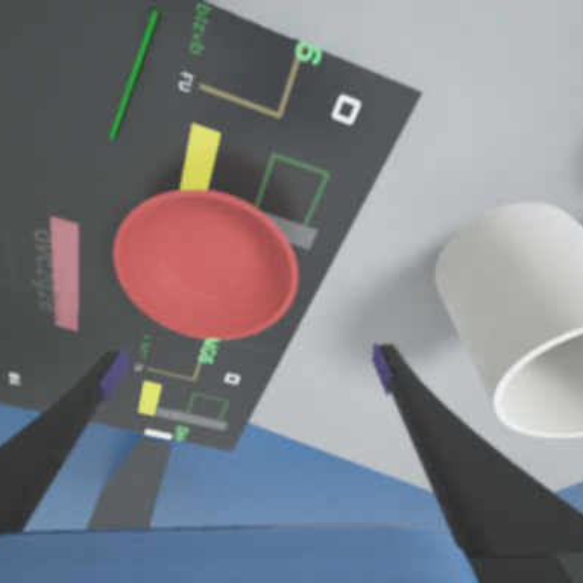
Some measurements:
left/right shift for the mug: 11.7 cm to the right
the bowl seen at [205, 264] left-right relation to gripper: left
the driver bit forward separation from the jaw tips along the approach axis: 8.5 cm
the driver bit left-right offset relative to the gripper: 5.2 cm to the left
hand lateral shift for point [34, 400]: 20.2 cm to the left
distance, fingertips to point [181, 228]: 11.4 cm
